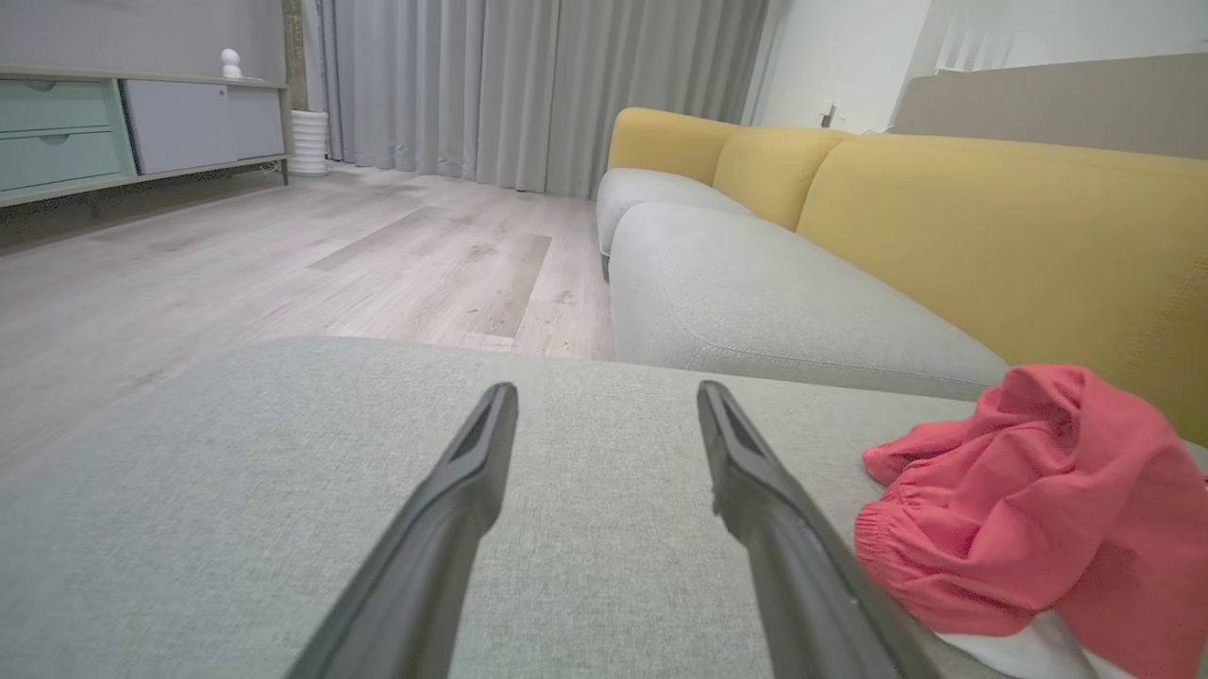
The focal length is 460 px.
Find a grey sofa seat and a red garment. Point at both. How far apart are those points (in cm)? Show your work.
Grey sofa seat: at (740, 303), depth ≈ 68.4 cm
Red garment: at (1038, 515), depth ≈ 18.8 cm
Gap across the image ≈ 15.2 cm
Depth gap = 68.4 - 18.8 = 49.6 cm
Distance = √(gap across the image² + depth gap²) = √(15.2² + 49.6²) = 51.9 cm
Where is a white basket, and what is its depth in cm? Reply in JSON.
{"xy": [308, 161], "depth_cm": 268.6}
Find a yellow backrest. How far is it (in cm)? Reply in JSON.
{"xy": [1038, 239], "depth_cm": 72.1}
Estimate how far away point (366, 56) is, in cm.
308.1
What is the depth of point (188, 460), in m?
0.246
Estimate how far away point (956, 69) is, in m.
1.500
